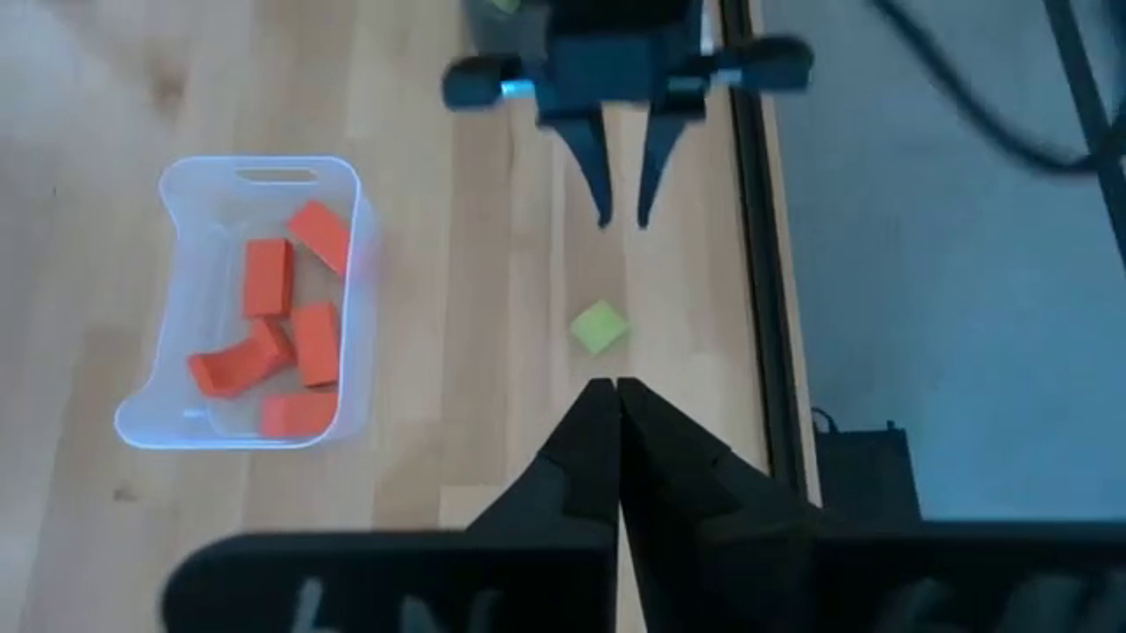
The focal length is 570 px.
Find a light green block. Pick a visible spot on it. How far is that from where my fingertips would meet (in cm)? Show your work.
Where the fingertips would meet: pixel (616, 412), depth ≈ 10.9 cm
Light green block: pixel (600, 326), depth ≈ 44.7 cm
Forward = object depth − fingertip depth = 44.7 − 10.9 = 33.8 cm
Right of the fingertips ≈ 2.1 cm
Down from the fingertips ≈ -1.1 cm
Straight-line distance = √(forward² + right² + down²) = √(33.8² + 2.1² + (-1.1)²) = 33.9 cm
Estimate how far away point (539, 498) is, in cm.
6.2
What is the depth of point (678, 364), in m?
0.441
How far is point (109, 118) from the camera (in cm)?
48.5
